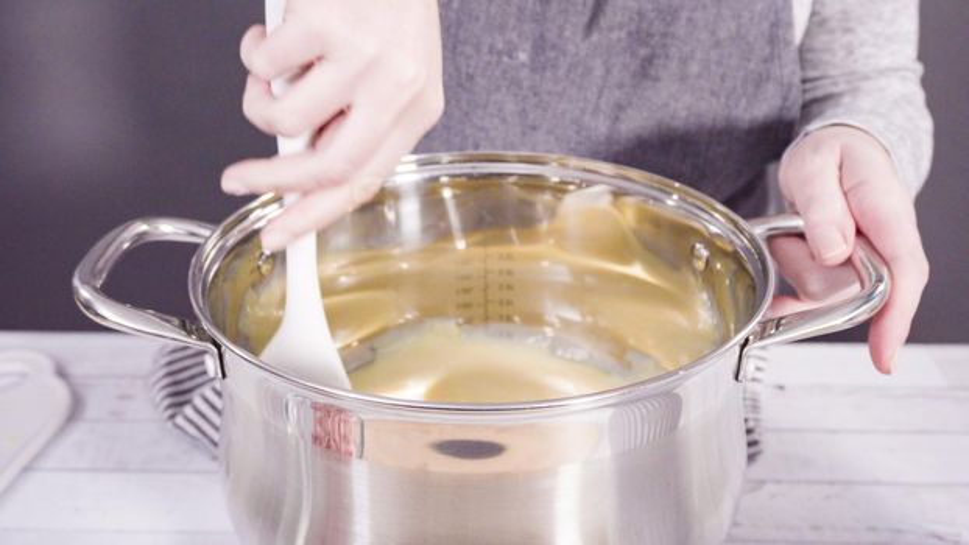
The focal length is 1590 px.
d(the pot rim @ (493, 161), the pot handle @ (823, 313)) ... 7.7 inches.
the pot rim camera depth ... 29.5 inches.
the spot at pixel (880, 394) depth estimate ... 32.5 inches.
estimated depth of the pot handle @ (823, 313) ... 24.3 inches.
